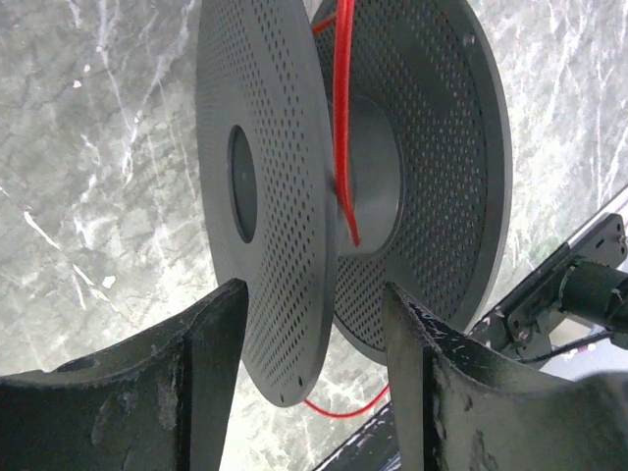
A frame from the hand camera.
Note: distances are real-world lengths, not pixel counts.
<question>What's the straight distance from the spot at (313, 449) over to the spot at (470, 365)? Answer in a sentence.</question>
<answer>It comes to 35.8 centimeters.</answer>
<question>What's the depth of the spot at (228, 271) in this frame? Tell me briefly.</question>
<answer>Somewhere near 24.2 centimeters.</answer>
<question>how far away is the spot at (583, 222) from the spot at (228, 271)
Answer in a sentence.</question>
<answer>I get 42.7 centimeters.</answer>
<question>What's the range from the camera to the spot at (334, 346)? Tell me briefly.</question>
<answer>Close to 37.0 centimeters.</answer>
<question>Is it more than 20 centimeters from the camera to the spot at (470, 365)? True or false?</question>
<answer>False.</answer>
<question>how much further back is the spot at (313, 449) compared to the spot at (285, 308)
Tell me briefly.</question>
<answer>About 22.7 centimeters.</answer>
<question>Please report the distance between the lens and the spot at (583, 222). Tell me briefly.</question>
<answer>About 47.1 centimeters.</answer>
